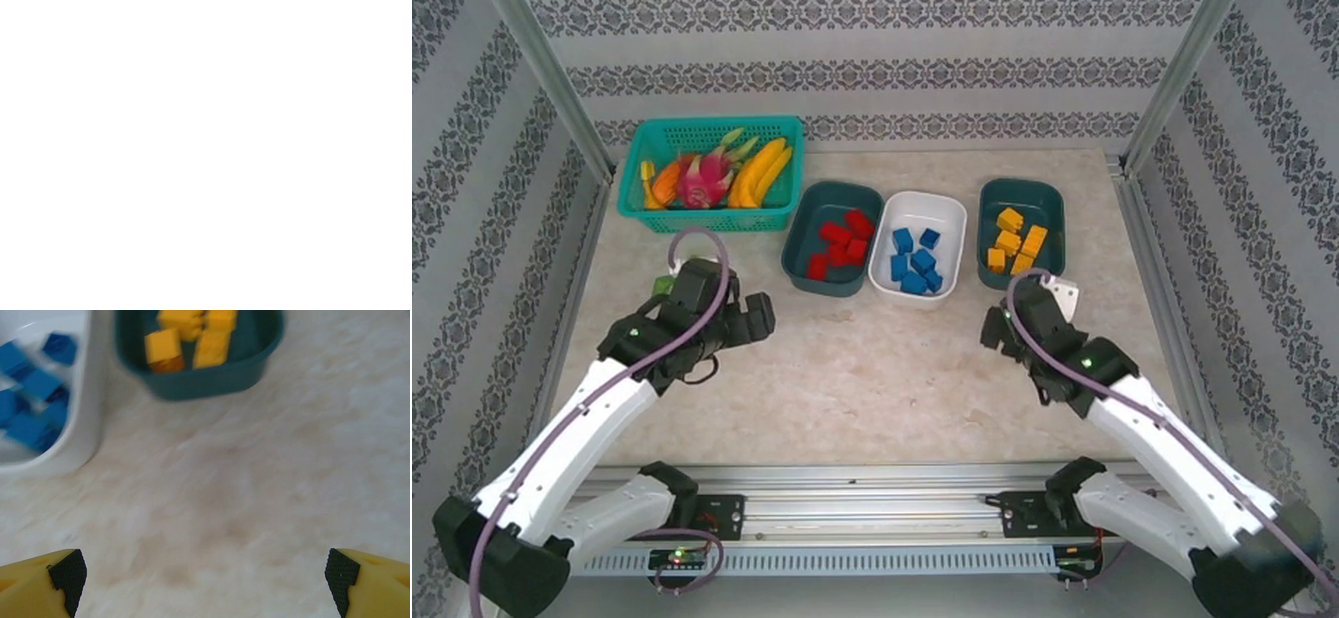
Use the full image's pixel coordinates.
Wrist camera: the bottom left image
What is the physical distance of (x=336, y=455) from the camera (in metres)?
0.252

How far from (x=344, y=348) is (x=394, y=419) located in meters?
0.099

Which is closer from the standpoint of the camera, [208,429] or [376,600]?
[376,600]

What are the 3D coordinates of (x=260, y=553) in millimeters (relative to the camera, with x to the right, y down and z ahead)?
(51, 80, 233)

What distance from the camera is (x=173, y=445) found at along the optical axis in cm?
27.4

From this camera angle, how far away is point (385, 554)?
222mm

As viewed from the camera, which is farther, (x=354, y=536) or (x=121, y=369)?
(x=121, y=369)

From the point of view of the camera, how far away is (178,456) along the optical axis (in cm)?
27.0

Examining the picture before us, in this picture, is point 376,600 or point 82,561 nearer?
point 376,600

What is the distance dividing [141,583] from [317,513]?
178 millimetres

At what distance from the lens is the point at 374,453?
24.9 centimetres

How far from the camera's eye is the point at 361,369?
0.911ft

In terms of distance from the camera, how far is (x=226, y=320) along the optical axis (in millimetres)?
289

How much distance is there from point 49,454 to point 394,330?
38.8 centimetres

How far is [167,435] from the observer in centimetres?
27.8

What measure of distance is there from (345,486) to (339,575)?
18.2 centimetres

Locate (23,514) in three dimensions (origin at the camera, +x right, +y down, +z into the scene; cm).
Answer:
(-19.6, 5.1, 26.9)
